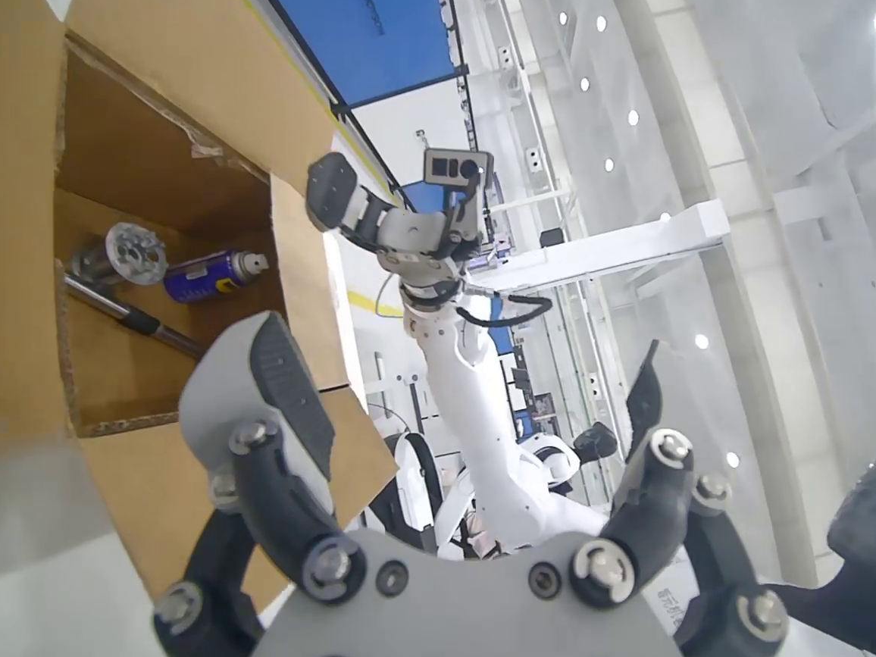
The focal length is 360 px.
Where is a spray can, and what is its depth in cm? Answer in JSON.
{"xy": [220, 273], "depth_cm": 37.9}
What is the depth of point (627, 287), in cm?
685.8
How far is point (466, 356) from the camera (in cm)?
41.7
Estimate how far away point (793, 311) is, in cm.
419.8
